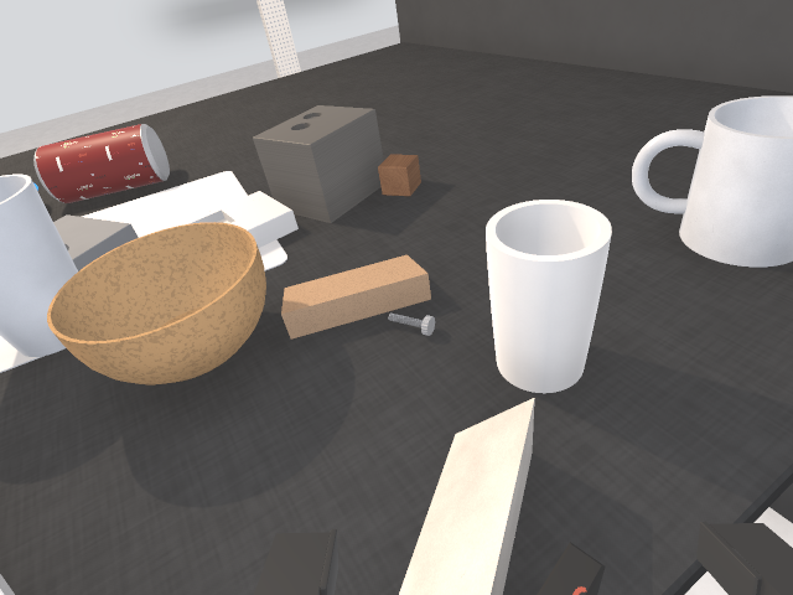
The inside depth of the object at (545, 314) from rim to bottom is 3.0 in.
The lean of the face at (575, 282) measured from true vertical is 1°.
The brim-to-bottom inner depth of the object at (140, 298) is 2.1 in.
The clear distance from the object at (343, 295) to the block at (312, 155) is 3.2 in.
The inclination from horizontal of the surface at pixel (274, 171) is 90°.
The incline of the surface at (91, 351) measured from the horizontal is 89°.
